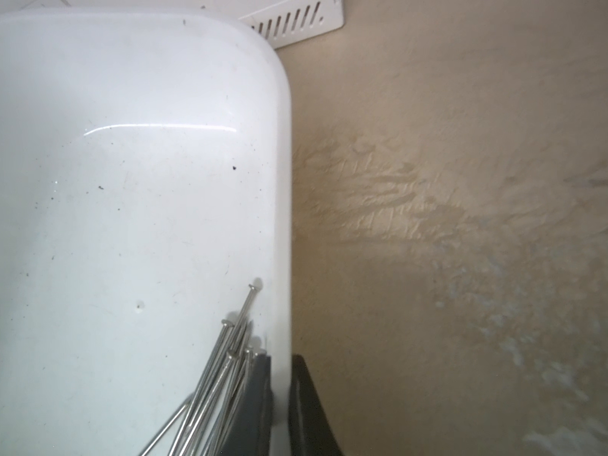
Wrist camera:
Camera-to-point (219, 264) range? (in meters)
0.142

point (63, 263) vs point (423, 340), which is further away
point (63, 263)

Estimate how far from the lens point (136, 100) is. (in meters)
0.150

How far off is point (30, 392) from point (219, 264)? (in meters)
0.122

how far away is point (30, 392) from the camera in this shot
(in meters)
0.127

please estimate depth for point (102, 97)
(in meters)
0.149

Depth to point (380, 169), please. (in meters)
0.142

